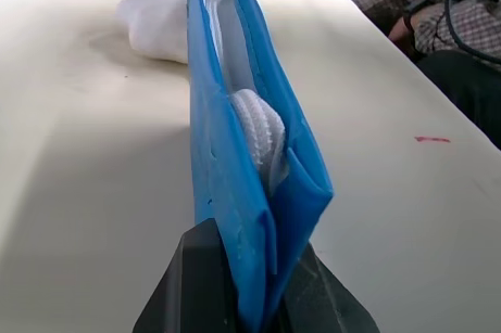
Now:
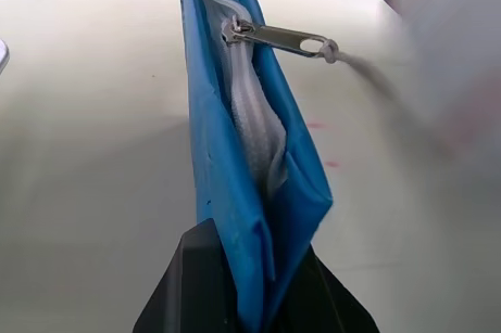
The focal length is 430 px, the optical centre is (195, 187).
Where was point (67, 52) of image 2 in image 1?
[45, 54]
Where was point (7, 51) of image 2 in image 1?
out of view
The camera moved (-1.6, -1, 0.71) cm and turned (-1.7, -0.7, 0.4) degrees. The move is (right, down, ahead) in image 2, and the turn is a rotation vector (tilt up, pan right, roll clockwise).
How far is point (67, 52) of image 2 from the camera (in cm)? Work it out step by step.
Match in image 1: (45, 54)
Lens distortion: small
With the camera's turn undone = (45, 54) rotated by (1.7, 0.7, -0.4) degrees = (48, 42)
Disparity in x = 48 - 67 = -19 px
Pixels from centre = 48 - 195 = -147 px
Depth = (focal length × move right - pixels from centre × move ahead) / disparity = (430 × (-1.6) - (-147) × 0.71) / (-19) = (-688 - (-104.37)) / (-19) = -583.63 / (-19) = 30.7 cm
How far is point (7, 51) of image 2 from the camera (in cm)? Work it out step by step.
Match in image 1: out of view, so can't triangulate
Depth by eye ≈ 23.1 cm
